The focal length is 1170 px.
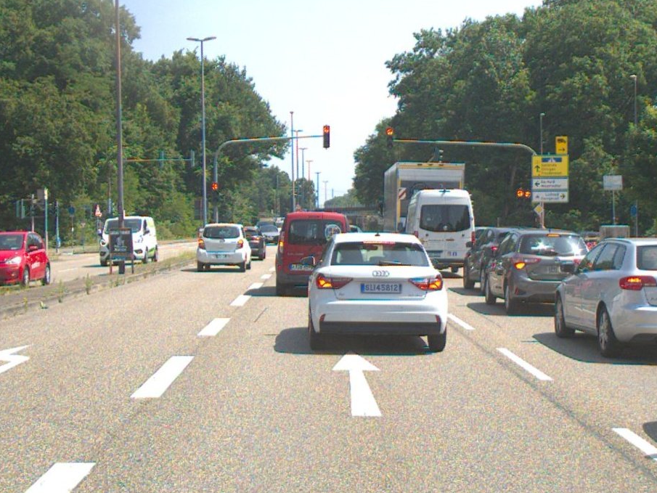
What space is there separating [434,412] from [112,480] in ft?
11.0

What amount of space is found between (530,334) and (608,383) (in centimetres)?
541

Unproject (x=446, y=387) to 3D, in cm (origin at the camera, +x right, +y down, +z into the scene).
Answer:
(112, 127, 1108)

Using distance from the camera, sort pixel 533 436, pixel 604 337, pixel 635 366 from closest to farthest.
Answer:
pixel 533 436 → pixel 635 366 → pixel 604 337

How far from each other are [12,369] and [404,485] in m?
6.38

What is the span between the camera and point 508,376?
39.0 feet

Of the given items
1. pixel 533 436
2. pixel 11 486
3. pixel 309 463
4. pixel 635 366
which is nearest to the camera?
pixel 11 486

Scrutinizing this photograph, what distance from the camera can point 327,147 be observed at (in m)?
63.0

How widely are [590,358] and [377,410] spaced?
4990mm

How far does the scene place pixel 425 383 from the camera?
11.6 m

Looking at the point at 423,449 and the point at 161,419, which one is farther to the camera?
the point at 161,419

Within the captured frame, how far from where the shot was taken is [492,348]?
1478cm

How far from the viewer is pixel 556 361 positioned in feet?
43.7

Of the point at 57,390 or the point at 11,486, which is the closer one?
the point at 11,486

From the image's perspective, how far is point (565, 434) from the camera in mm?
8728

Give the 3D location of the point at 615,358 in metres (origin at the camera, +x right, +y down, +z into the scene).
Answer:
(3.39, 1.26, 13.86)

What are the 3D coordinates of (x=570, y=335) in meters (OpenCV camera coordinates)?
(3.47, 1.21, 16.83)

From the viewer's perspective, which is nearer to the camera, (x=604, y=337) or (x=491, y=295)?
(x=604, y=337)

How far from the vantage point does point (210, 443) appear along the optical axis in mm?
8246

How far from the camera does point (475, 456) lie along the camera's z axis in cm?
790

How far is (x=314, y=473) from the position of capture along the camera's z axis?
728 centimetres

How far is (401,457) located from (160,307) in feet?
45.9

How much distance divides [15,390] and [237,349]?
13.5 ft
